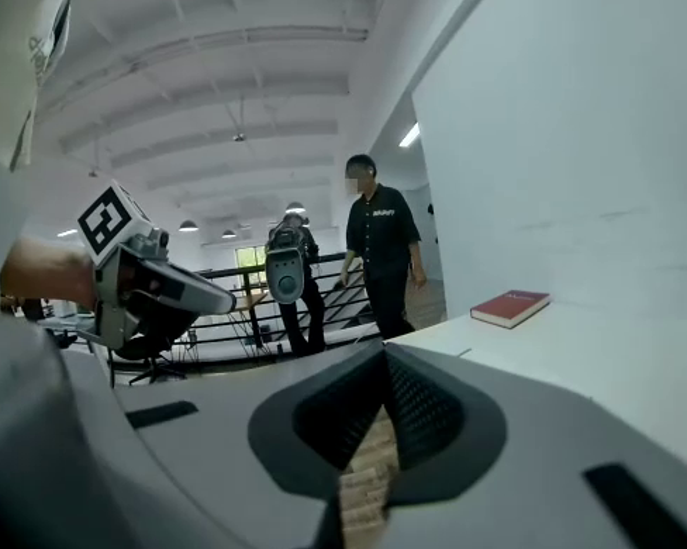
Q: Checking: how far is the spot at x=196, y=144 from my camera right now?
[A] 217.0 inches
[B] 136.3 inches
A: [B] 136.3 inches
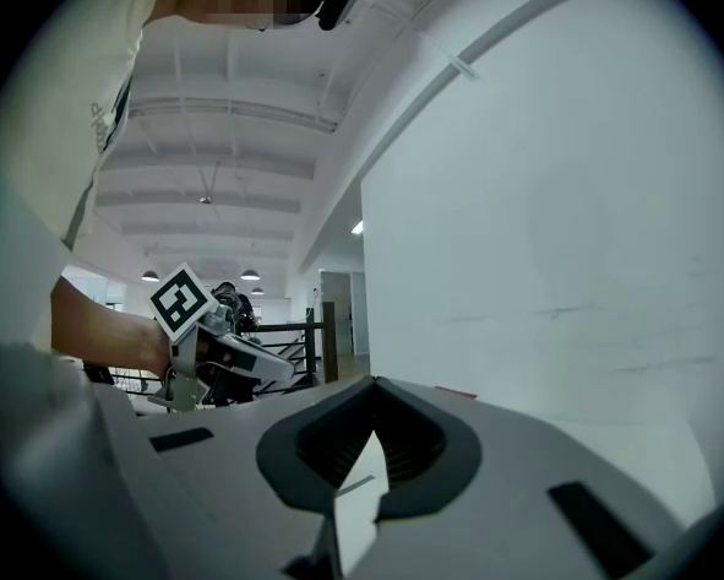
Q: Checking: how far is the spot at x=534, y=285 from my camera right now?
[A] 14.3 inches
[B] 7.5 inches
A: [A] 14.3 inches
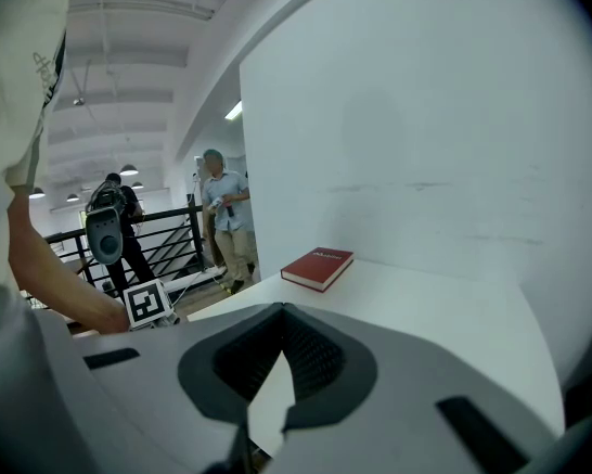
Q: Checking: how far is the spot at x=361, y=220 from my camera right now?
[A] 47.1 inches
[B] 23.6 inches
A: [B] 23.6 inches
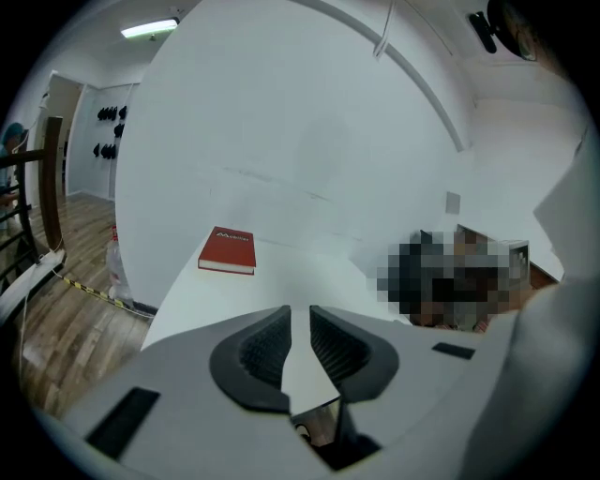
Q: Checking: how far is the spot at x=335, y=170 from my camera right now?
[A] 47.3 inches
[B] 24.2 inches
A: [B] 24.2 inches
